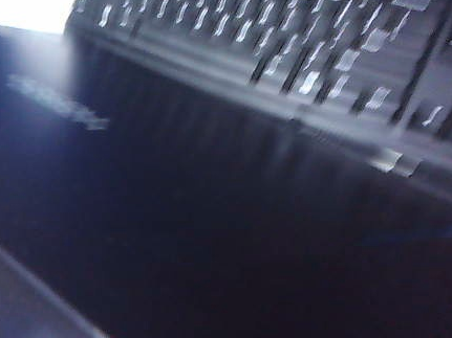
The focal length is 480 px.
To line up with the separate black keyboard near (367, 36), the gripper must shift right.
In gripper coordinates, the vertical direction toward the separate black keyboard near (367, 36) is down.
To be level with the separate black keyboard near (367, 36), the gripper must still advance 24.2 centimeters.
